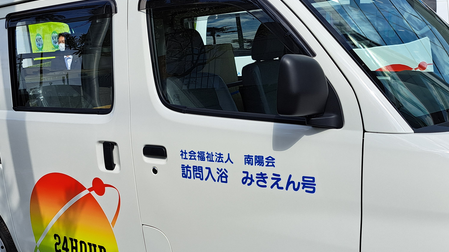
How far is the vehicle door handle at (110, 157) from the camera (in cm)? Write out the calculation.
Edges: (109, 141), (109, 170)
Physical size: about 13.5 cm
Apparent size = 170 - 141 = 29 px
Focal length: about 480 px
Depth = focal length * physical size / apparent size = 480 * 13.5 / 29 = 223.4 cm
